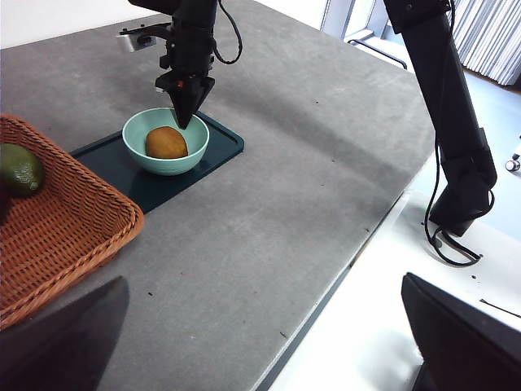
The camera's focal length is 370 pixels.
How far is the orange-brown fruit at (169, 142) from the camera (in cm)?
54.1
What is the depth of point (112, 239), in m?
0.394
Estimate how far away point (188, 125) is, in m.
0.588
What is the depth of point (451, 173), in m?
0.522
